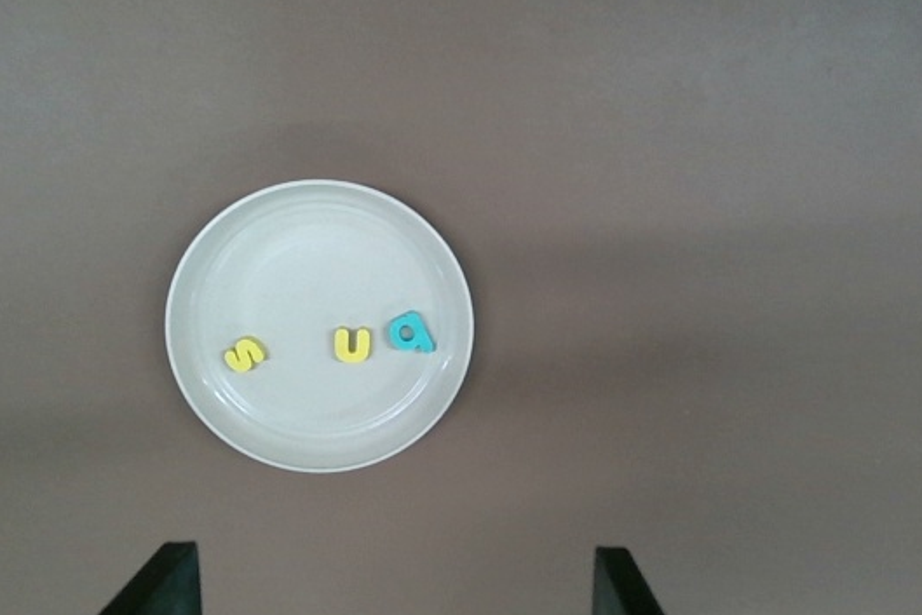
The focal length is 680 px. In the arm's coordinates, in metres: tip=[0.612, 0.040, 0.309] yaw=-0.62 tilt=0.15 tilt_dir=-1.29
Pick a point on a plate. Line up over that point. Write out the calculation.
Plate: pixel (321, 321)
Where the gripper would land: (374, 310)
Error right in the picture ≈ -0.036 m
Error up in the picture ≈ -0.007 m
Picture right, in the arm's axes = (cos(yaw), sin(yaw)) = (cos(-0.62), sin(-0.62)) = (0.814, -0.581)
Picture up, in the arm's axes = (-sin(yaw), cos(yaw)) = (0.581, 0.814)
Move = error right × picture right + error up × picture up = -0.036 × (0.814, -0.581) + (-0.007) × (0.581, 0.814) = (-0.033, 0.015) m
Target = tip + move = (0.612, 0.040) + (-0.033, 0.015) = (0.579, 0.055) m
Length of the move = √((-0.033)² + 0.015²) = 0.036 m
Already lined up (within 0.02 m)? 0.036 ≥ 0.02, so no
